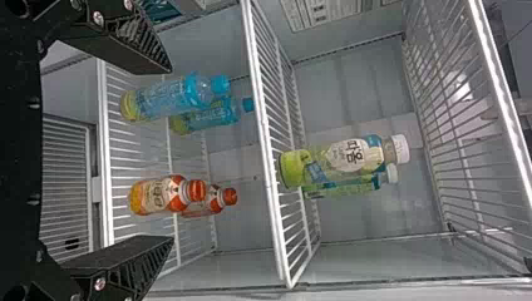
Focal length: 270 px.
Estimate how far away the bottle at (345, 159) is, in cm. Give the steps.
Actual size ≈ 17.6 cm
Edge pixels: (281, 172), (408, 147)
Size in pixels = √((408 − 281)² + (172 − 147)²) = 129 px
Depth = focal length × actual size ÷ size in pixels = 270 × 17.6 ÷ 129 = 36.8 cm
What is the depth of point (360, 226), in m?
0.64
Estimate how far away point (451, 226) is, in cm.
55.5
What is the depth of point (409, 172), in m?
0.62
